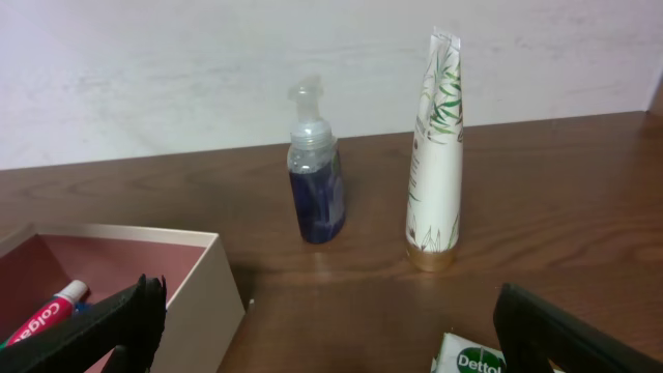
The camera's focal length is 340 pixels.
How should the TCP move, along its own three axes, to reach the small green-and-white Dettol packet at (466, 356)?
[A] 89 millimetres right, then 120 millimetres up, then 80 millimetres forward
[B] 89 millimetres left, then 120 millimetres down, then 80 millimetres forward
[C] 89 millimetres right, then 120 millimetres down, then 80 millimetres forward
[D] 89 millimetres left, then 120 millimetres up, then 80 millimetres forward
C
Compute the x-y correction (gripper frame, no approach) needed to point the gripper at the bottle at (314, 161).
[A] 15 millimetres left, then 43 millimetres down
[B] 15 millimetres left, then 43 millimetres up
A
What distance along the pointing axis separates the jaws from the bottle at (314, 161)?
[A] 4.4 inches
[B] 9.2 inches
B
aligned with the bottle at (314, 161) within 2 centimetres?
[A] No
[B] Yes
A
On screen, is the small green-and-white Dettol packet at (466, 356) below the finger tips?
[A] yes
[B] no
A
